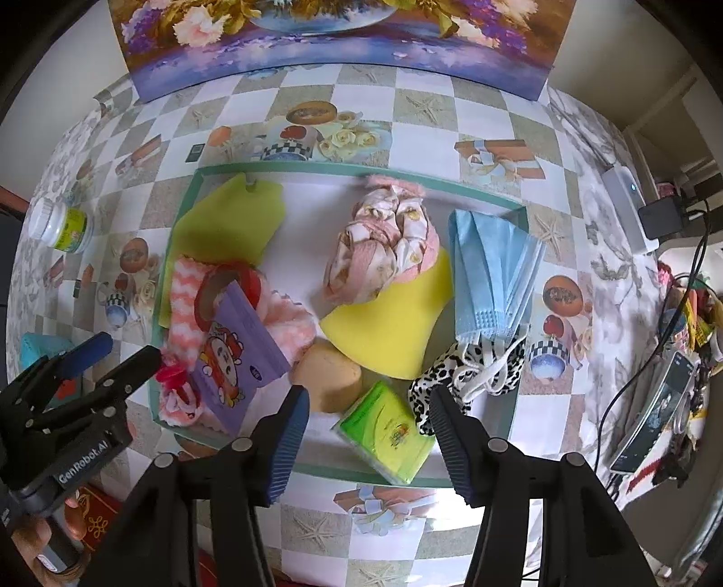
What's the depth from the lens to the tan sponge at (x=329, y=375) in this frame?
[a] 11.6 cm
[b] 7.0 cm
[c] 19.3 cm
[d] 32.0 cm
c
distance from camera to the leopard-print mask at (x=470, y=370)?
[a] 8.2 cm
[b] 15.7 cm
b
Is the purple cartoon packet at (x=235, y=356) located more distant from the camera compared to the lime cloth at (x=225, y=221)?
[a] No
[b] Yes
a
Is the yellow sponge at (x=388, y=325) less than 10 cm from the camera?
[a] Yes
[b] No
b
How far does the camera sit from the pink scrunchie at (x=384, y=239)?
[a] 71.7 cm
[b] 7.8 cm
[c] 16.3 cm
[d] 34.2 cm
c
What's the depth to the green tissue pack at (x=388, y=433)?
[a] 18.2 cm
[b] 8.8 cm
a
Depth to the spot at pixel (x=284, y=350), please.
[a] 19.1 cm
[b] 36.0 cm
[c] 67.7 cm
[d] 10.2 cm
a
